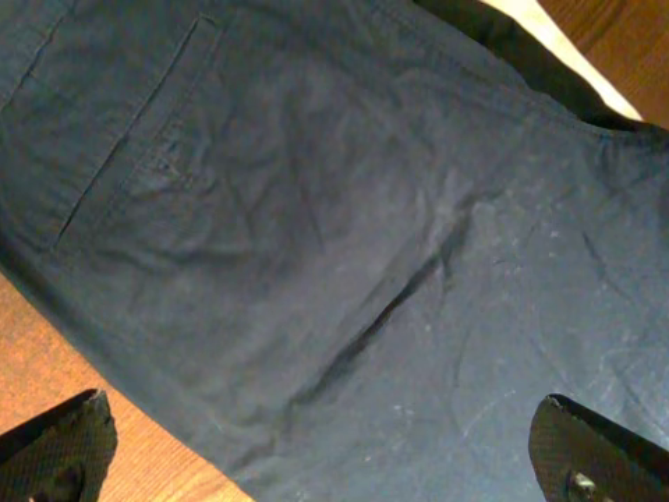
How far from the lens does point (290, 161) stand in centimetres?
24.8

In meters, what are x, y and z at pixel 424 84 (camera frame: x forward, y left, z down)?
(0.248, -0.049, -0.091)

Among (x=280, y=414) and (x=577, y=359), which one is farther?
(x=577, y=359)

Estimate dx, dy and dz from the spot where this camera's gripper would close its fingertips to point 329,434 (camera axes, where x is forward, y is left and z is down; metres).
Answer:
(0.176, 0.000, 0.075)

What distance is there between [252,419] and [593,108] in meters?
0.280

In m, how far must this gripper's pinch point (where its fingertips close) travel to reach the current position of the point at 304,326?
0.167

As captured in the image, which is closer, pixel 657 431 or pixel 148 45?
pixel 148 45

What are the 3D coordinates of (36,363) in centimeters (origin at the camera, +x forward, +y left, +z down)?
(25.4, 17.2, 6.5)

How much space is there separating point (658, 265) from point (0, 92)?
0.393 meters

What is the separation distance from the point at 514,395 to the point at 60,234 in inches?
11.24

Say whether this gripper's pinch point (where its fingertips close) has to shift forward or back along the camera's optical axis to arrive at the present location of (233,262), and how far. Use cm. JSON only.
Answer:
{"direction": "forward", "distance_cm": 15.8}

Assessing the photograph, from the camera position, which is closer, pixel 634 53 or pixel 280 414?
pixel 280 414

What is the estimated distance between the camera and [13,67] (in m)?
0.228

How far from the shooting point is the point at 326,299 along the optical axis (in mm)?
260

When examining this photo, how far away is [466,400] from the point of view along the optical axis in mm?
283

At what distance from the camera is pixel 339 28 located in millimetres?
241

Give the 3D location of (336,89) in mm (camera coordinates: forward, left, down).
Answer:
(245, -1, -87)

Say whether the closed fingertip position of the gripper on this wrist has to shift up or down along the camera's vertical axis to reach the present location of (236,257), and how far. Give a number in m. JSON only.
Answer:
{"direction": "up", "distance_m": 0.031}

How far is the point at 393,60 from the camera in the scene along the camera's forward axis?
0.805 ft

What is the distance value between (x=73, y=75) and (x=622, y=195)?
318 mm

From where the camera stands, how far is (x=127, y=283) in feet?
0.813

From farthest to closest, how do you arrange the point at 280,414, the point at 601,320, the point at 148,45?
the point at 601,320 > the point at 280,414 > the point at 148,45

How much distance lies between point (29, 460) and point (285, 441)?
0.217 metres

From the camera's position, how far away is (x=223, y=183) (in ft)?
0.811

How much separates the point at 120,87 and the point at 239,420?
0.645 feet

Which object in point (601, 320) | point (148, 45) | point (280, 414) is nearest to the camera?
point (148, 45)

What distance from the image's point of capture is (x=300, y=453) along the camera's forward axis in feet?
0.885
